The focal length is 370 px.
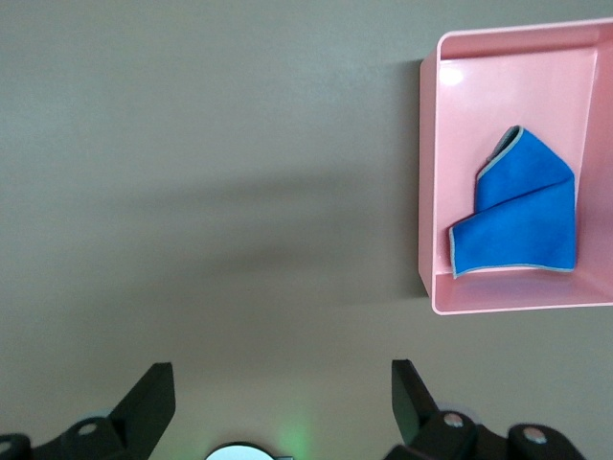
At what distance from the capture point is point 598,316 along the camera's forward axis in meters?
0.57

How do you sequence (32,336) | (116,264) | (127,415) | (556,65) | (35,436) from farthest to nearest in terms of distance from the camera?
(35,436)
(32,336)
(116,264)
(556,65)
(127,415)

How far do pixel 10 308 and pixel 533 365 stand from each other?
84.6 centimetres

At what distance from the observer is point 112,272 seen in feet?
1.86

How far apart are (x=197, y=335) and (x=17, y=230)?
311 mm

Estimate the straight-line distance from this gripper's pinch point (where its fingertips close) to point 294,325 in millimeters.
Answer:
428

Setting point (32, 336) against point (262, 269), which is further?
point (32, 336)

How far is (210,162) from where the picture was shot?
1.683ft

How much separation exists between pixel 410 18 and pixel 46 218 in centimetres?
57.6

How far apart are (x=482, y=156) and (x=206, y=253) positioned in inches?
16.31

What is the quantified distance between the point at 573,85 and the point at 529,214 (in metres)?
0.17

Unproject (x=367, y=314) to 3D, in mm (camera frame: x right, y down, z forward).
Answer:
(91, 129, 574)

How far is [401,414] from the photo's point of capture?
133 millimetres

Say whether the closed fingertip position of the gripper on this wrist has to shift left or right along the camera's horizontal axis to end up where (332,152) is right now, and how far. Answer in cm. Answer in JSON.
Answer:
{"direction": "right", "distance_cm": 4.4}

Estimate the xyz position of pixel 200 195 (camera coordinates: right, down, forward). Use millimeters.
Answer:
(-154, -52, 527)

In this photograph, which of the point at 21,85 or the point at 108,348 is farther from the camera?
the point at 108,348

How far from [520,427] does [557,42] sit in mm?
494

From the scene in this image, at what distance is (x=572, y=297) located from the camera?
46.9 cm

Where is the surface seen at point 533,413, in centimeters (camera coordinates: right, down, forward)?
(37.9, 30.7, 62.0)

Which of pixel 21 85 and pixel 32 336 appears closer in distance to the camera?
pixel 21 85

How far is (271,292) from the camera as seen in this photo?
1.862 ft

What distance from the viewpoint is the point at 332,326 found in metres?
0.58

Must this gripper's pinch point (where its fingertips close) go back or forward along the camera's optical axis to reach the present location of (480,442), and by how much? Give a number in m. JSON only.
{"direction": "back", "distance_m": 0.065}

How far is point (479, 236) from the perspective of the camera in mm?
507

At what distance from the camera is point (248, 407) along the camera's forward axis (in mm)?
632

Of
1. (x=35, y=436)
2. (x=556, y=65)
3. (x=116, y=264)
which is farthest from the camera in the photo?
(x=35, y=436)

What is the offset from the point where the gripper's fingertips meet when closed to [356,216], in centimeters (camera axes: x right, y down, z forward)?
(7.9, -8.2, 36.6)
